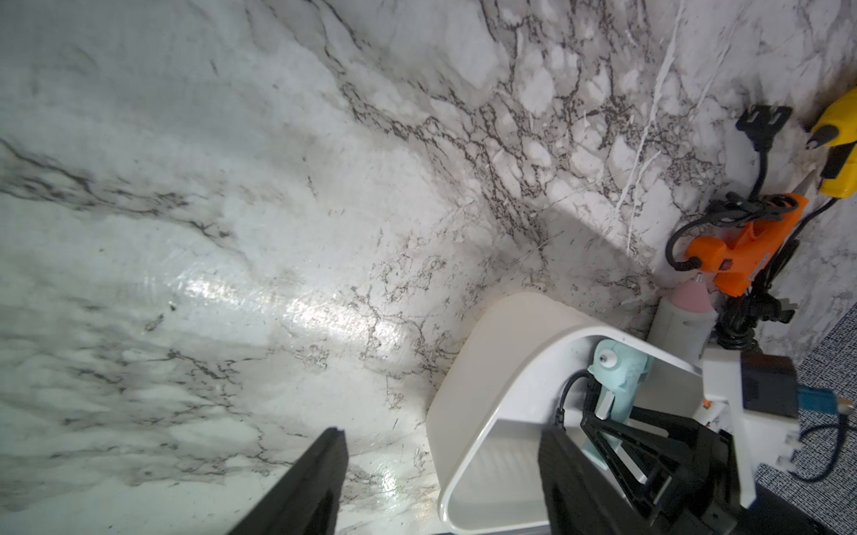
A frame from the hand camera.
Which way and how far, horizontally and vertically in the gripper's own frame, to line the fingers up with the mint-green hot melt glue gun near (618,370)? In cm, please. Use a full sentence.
The gripper should go 14.5 cm to the right and 8.8 cm down.
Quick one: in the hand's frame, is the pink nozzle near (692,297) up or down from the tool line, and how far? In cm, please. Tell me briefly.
The gripper should go 5.2 cm down.
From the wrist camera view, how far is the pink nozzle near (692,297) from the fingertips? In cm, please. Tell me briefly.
The pink nozzle near (692,297) is 28.8 cm away.
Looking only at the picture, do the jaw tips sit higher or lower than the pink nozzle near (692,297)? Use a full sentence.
In the picture, the jaw tips appear lower than the pink nozzle near (692,297).
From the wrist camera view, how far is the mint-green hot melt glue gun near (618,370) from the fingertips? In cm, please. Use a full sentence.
The mint-green hot melt glue gun near (618,370) is 20.8 cm away.
